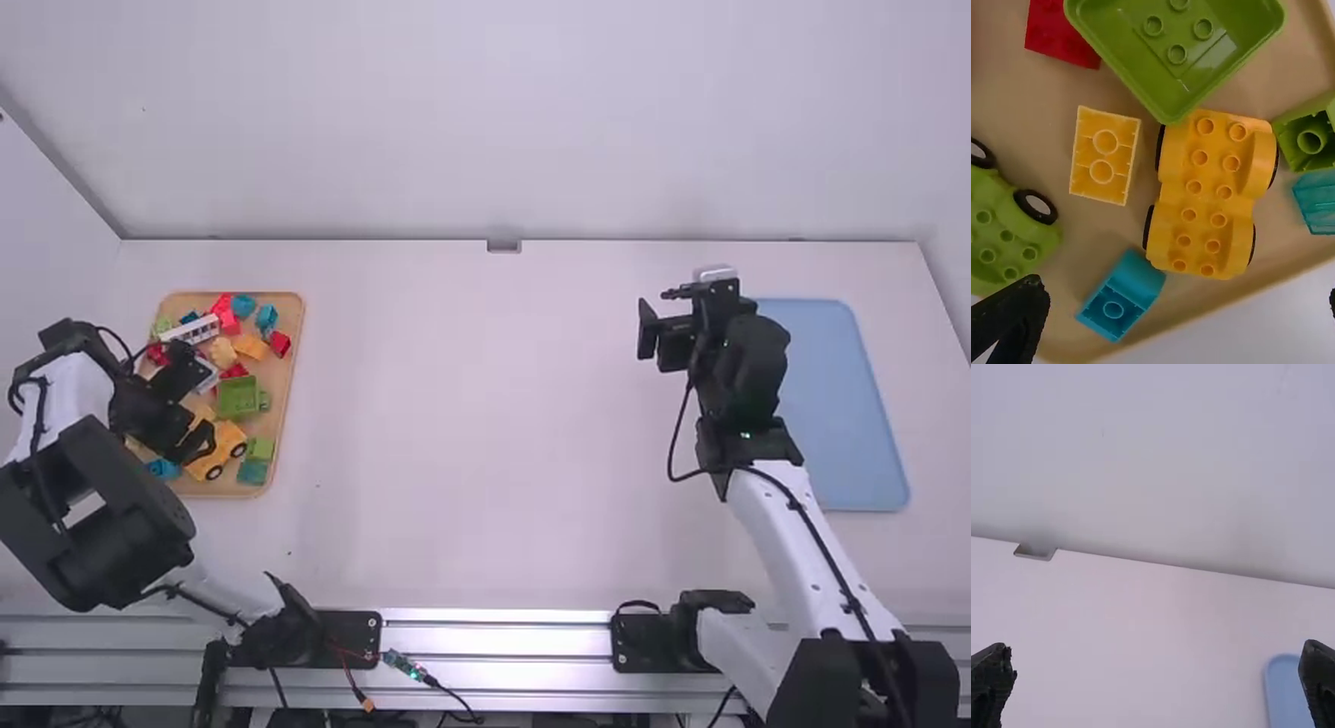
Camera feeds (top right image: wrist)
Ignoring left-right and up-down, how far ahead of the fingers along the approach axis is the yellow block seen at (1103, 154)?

Around 8.0 cm

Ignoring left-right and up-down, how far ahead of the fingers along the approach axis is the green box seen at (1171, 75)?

Around 8.5 cm

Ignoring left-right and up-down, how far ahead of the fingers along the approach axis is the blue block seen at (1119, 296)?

Around 6.6 cm

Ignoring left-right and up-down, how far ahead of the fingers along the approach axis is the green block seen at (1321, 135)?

Around 7.2 cm

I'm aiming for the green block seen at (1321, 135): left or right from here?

Right

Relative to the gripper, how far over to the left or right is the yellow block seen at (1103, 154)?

Left: 4.5 cm

